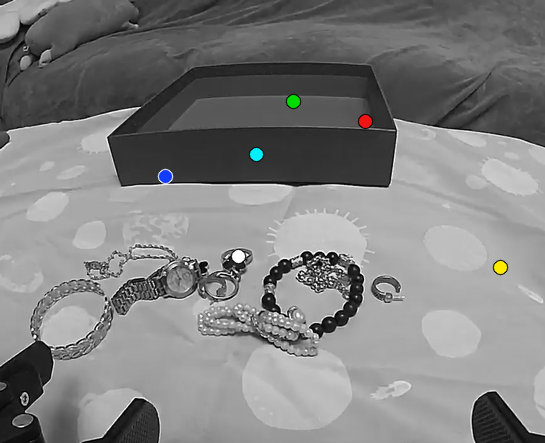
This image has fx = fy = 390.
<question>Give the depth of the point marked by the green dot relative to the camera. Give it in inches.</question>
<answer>19.0 inches.</answer>
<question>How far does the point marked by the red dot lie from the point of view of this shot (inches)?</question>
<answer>16.6 inches.</answer>
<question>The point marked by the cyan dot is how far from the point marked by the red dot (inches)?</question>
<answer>6.9 inches.</answer>
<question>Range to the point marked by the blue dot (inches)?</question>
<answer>12.8 inches.</answer>
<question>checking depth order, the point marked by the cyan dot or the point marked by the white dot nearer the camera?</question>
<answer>The point marked by the white dot.</answer>
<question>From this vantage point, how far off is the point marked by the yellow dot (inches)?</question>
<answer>9.1 inches.</answer>
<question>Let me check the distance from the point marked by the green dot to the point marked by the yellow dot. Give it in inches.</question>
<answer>13.3 inches.</answer>
